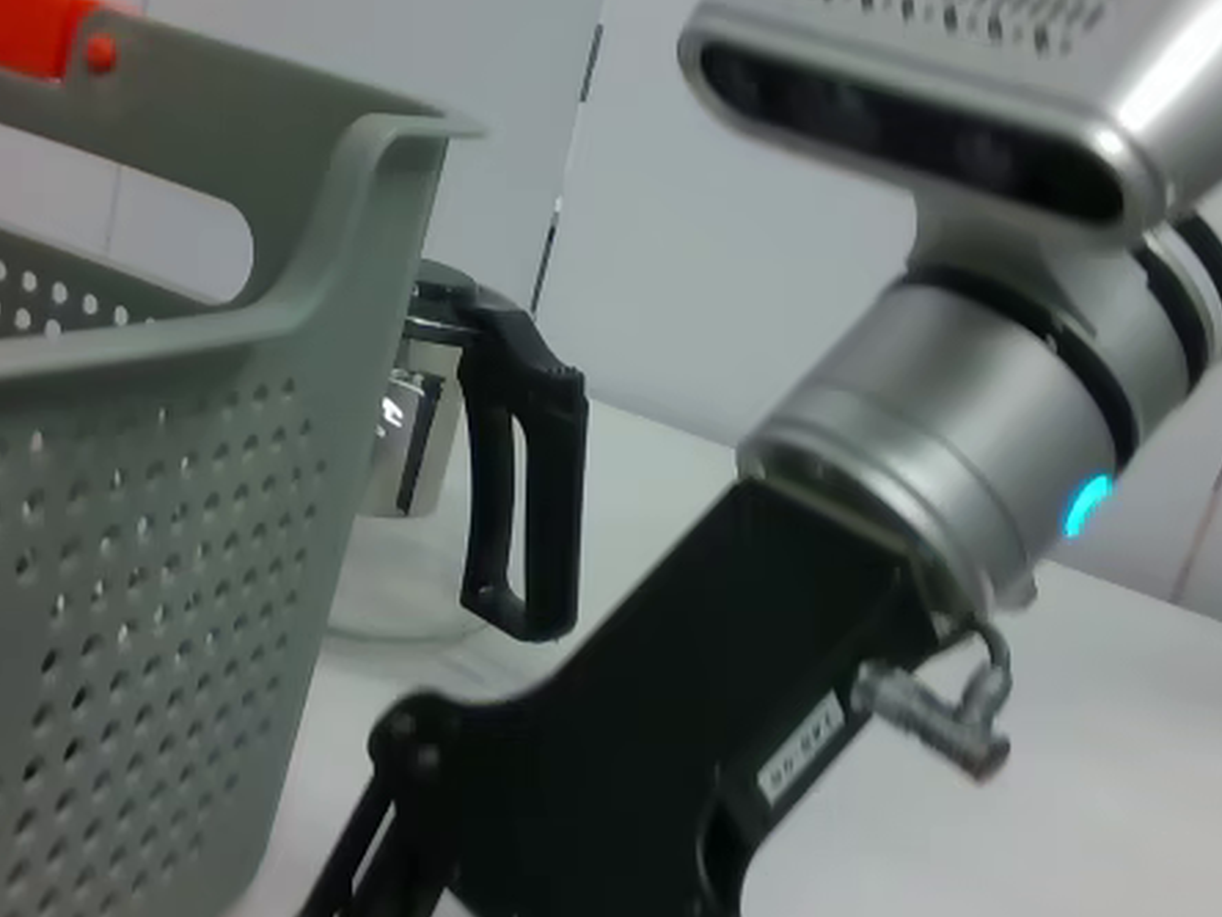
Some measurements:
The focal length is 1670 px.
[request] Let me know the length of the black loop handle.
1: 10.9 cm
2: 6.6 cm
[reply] 1
